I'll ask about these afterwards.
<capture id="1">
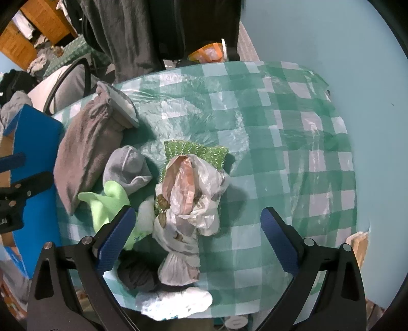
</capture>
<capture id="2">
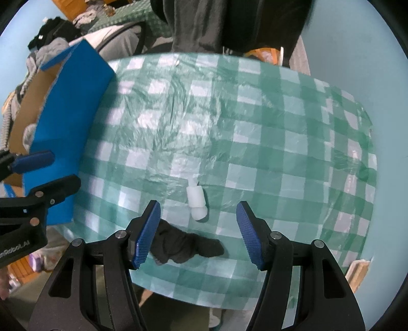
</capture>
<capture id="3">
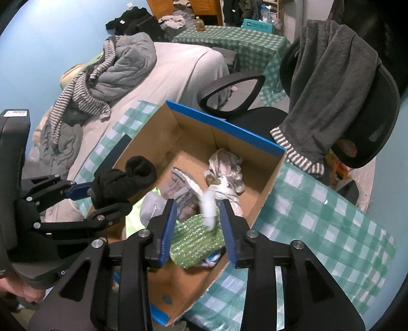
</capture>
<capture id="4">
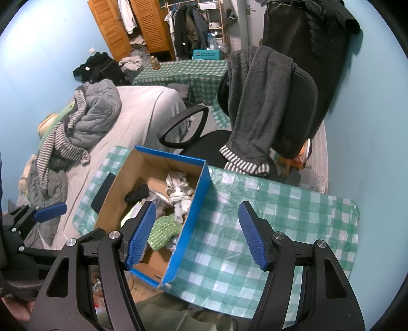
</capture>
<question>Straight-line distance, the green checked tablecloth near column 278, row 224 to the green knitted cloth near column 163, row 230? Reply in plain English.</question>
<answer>Somewhere around 29.4 cm.</answer>
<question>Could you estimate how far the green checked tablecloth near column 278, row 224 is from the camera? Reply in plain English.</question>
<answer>About 35.5 cm.</answer>
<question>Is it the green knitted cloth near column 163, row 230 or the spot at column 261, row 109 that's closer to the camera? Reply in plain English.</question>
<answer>the green knitted cloth near column 163, row 230</answer>
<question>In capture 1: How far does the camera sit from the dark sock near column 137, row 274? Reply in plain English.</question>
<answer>14.0 cm.</answer>
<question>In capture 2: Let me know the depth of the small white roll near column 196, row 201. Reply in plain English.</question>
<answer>It's 17.2 cm away.</answer>
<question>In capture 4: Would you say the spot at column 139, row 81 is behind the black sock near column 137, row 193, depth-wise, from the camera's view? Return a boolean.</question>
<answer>True</answer>
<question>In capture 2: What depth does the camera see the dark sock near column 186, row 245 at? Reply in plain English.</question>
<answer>Maybe 15.1 cm.</answer>
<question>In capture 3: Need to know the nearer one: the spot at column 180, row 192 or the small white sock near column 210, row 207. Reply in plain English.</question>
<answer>The small white sock near column 210, row 207 is in front.</answer>
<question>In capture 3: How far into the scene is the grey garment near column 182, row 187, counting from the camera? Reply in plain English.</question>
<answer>25.2 cm or so.</answer>
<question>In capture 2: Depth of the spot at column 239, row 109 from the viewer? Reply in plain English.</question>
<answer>19.7 cm or so.</answer>
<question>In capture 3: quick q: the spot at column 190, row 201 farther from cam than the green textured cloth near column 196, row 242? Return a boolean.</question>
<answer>True</answer>
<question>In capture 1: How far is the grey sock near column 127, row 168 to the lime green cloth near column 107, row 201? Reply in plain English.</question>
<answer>I get 4.2 cm.</answer>
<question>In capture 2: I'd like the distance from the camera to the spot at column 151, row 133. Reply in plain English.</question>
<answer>Estimated at 20.9 cm.</answer>
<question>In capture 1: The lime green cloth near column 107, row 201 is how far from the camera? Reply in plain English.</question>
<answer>The depth is 14.3 cm.</answer>
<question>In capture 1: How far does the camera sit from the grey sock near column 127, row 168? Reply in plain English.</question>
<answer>15.8 cm from the camera.</answer>
